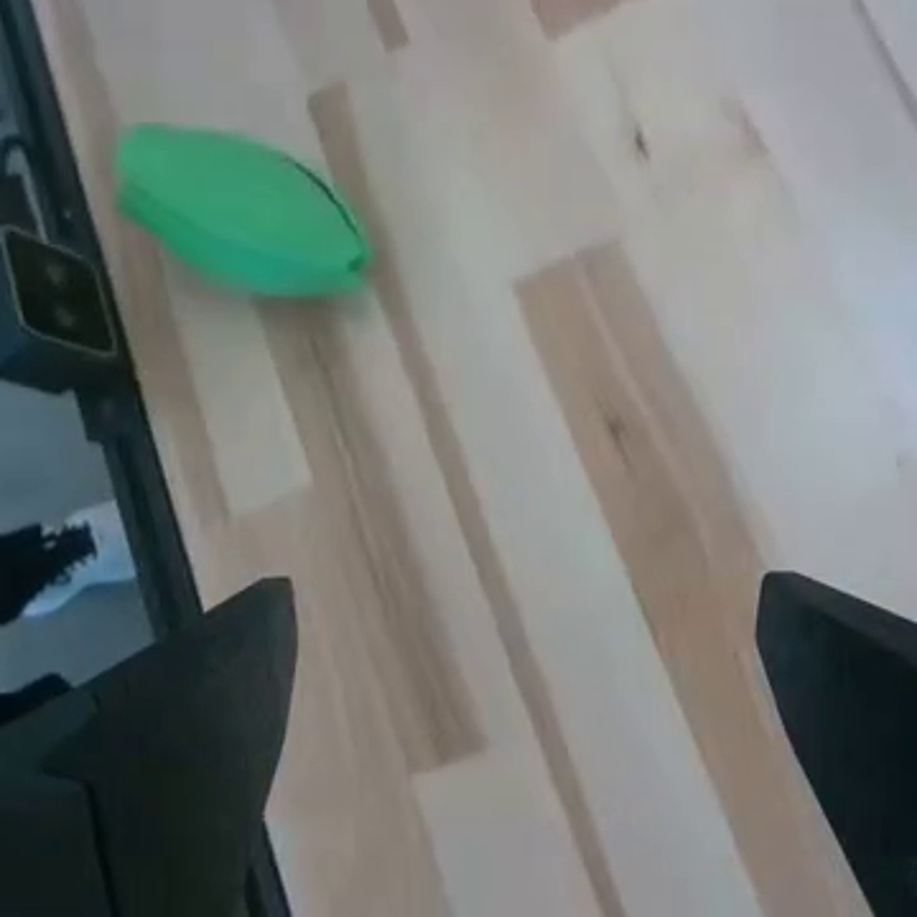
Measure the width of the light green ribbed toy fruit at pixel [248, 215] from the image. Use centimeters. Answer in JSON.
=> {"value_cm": 4.8}
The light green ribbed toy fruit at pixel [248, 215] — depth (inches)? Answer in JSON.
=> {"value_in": 10.4}
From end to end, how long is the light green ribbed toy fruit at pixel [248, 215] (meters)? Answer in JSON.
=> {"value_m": 0.088}
